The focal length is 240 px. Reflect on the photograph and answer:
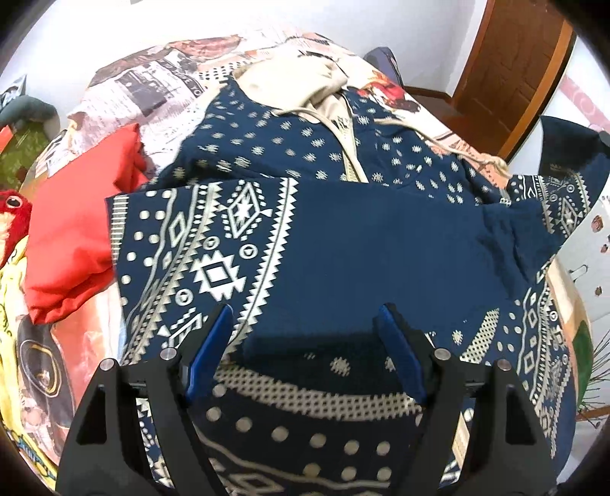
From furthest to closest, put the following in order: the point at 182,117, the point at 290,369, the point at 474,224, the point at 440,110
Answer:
the point at 440,110 > the point at 182,117 > the point at 474,224 > the point at 290,369

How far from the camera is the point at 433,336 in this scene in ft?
0.43

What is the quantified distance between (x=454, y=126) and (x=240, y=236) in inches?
74.07

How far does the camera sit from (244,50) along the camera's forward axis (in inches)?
16.11

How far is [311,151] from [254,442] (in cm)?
22.9

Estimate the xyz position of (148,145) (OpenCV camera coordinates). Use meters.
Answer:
(-0.239, -0.152, 0.271)

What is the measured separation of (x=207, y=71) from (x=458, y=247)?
0.57 metres

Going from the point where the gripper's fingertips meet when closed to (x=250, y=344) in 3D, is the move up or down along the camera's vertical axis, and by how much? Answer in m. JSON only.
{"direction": "down", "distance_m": 0.025}

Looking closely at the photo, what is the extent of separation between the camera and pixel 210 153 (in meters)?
0.17

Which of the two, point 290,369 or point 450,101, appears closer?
point 290,369

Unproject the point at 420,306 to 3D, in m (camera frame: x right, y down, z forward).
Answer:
(0.080, 0.042, 0.146)

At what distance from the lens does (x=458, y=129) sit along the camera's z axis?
1.32 m

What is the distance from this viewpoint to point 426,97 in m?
1.51

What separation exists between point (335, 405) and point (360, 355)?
35mm

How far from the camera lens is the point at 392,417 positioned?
9.8 cm

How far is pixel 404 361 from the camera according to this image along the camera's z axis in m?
0.08

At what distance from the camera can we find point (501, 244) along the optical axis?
182mm

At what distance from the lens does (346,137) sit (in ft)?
0.70

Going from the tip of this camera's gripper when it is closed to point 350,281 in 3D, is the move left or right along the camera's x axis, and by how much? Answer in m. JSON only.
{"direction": "right", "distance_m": 0.031}

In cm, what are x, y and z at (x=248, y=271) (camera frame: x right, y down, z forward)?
(-4.0, 1.8, 15.9)

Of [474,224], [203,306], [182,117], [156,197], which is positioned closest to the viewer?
[203,306]

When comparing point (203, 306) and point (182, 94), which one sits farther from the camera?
point (182, 94)

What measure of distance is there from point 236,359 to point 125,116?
44.9 centimetres

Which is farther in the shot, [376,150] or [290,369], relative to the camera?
[376,150]

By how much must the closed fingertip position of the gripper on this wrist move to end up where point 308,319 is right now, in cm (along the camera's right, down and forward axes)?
(0.2, 1.1, 1.0)

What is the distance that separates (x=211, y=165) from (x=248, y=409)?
0.591ft

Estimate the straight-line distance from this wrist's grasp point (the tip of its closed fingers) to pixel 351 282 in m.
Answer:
0.04
